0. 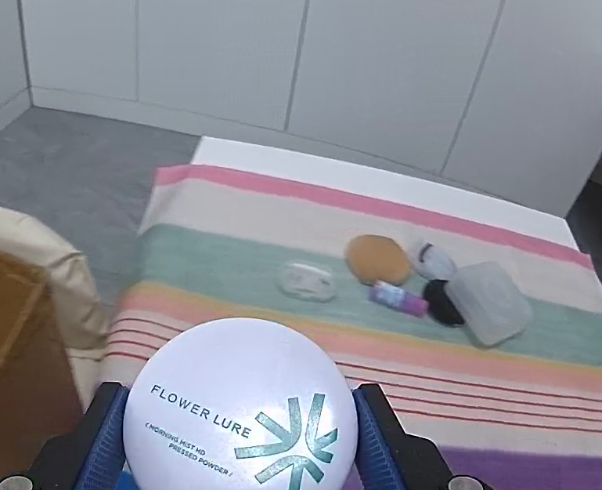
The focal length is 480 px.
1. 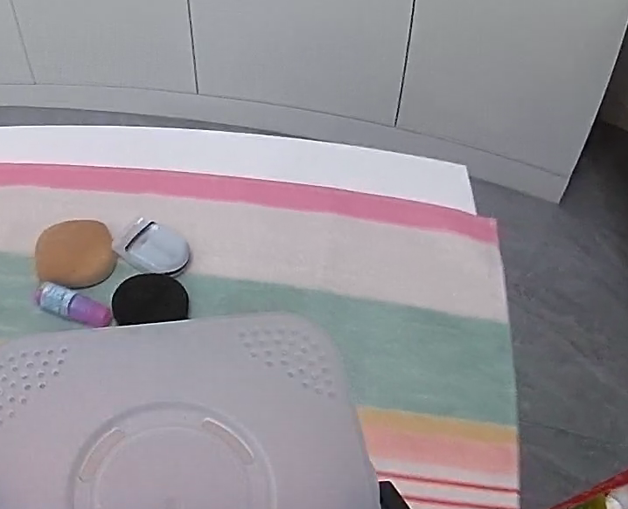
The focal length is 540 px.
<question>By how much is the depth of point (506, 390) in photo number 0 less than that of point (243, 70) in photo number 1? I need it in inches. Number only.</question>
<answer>30.7</answer>
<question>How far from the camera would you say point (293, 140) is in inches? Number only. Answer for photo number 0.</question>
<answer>55.2</answer>
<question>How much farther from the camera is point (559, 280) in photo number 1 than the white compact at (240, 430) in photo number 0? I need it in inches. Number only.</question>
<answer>39.2</answer>
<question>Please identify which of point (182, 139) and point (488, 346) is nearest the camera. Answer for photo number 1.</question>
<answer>point (488, 346)</answer>
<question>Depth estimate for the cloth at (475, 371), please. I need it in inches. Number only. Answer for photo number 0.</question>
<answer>16.3</answer>
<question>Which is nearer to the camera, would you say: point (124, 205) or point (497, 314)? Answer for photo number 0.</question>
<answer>point (497, 314)</answer>
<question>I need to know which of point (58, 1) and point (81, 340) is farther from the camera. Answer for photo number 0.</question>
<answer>point (58, 1)</answer>
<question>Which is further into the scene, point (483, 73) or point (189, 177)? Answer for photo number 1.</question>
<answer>point (483, 73)</answer>
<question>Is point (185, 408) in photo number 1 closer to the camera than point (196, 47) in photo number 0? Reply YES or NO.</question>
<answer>YES</answer>
